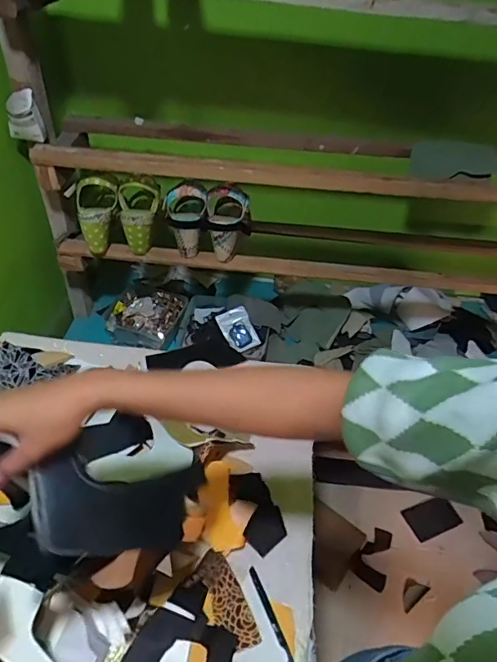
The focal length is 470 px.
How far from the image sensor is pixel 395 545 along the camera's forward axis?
1.361 meters

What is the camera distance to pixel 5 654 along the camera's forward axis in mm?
467

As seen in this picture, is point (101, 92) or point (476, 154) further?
point (101, 92)

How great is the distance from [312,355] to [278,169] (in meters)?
0.456

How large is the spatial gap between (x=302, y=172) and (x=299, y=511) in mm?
551

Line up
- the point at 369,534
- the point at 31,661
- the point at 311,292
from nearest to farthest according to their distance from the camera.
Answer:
the point at 31,661 < the point at 311,292 < the point at 369,534

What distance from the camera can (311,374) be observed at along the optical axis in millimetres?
414

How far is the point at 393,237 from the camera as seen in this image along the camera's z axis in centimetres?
105.8

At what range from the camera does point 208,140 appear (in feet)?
3.011

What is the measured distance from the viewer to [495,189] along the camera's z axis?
821 millimetres

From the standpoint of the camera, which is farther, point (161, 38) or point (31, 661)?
point (161, 38)

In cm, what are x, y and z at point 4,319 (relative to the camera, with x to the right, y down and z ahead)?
(-47.5, -2.3, 92.0)

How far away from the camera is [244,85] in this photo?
1.118 meters

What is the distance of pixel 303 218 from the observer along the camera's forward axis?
1.050 meters

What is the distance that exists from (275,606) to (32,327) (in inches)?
29.08

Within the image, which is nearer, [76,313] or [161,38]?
[161,38]

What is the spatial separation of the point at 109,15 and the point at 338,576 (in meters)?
1.479

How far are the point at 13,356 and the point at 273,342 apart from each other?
0.585 m

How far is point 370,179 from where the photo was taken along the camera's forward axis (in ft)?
2.613

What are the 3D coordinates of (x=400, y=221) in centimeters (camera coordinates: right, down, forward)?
(36.2, -26.0, 112.7)

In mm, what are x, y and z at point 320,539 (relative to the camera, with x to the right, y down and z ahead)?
(212, 611, 1382)

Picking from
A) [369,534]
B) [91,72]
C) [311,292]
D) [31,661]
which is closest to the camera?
[31,661]

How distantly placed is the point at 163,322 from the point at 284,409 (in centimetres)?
71.9
